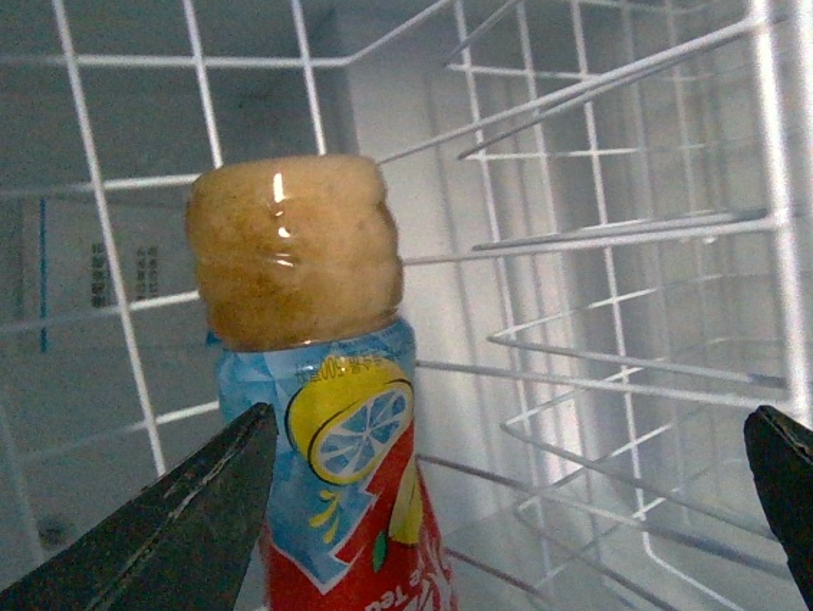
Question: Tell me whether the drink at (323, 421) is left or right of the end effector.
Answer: Left

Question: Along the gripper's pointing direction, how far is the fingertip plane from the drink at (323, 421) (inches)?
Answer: 1.4 inches

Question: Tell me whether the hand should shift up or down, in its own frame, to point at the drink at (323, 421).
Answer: Down

